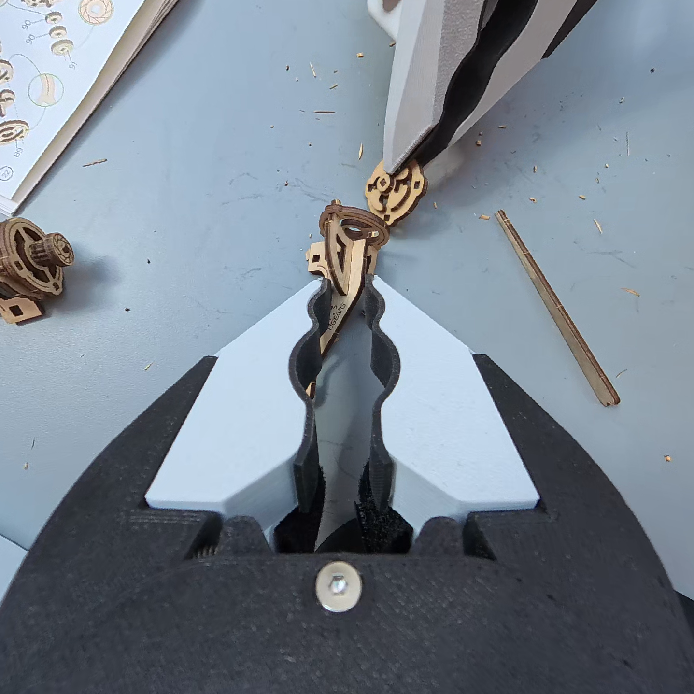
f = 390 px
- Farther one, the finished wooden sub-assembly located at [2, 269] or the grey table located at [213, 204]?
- The grey table
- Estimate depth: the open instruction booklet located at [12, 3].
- 16 cm
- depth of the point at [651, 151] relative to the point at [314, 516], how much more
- 3 cm
